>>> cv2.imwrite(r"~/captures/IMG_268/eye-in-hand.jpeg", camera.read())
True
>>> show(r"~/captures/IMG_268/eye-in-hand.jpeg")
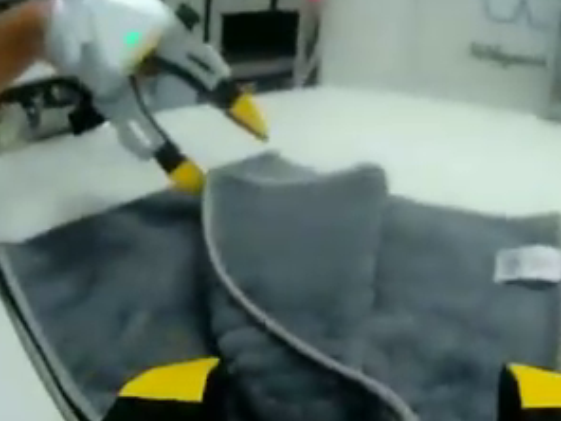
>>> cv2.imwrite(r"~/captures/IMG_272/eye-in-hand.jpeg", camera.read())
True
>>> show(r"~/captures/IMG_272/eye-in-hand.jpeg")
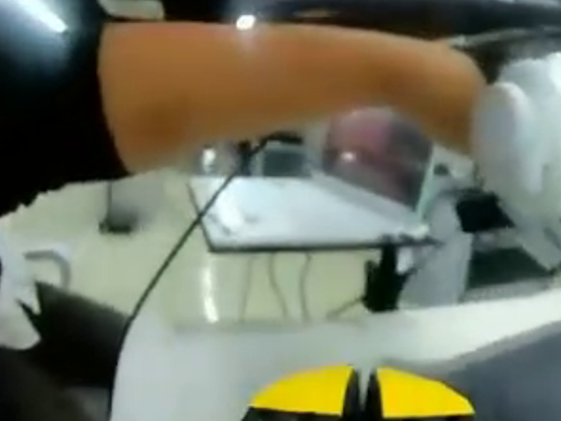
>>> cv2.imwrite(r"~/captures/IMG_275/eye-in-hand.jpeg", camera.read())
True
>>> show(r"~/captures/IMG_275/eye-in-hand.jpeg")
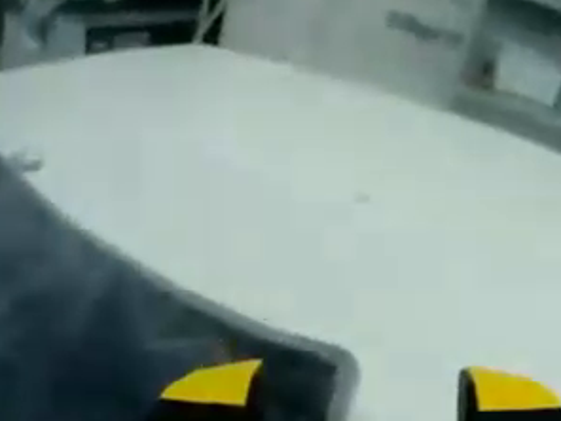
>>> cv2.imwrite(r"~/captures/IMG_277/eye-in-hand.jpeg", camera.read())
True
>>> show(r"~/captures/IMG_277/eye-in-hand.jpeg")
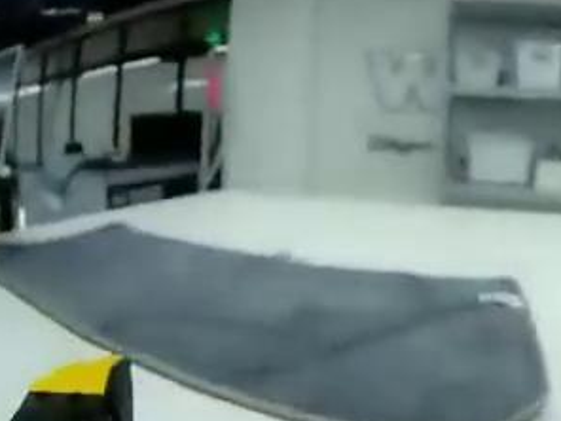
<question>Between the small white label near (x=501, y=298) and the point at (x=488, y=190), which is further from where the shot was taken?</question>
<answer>the point at (x=488, y=190)</answer>
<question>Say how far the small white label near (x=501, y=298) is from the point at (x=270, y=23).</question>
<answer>approx. 113.7 in</answer>
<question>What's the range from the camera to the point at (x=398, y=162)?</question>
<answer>approx. 107.7 in</answer>
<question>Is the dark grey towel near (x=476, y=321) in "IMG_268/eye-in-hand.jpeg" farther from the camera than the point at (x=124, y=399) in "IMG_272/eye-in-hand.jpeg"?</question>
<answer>no</answer>
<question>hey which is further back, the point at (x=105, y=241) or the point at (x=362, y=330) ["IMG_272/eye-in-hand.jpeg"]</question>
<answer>the point at (x=105, y=241)</answer>
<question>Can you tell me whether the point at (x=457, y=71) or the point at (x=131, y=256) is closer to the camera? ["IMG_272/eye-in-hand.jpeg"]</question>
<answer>the point at (x=457, y=71)</answer>
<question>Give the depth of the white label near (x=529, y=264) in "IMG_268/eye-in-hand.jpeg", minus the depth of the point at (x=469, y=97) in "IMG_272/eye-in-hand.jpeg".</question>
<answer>2.1 in</answer>
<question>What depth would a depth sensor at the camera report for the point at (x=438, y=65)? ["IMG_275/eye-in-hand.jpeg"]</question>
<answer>approx. 87.9 in</answer>
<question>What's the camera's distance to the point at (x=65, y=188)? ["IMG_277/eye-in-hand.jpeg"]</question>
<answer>approx. 93.6 in</answer>
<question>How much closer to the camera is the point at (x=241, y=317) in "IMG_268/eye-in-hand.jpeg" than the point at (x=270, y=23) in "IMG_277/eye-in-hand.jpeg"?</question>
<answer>104.9 in</answer>
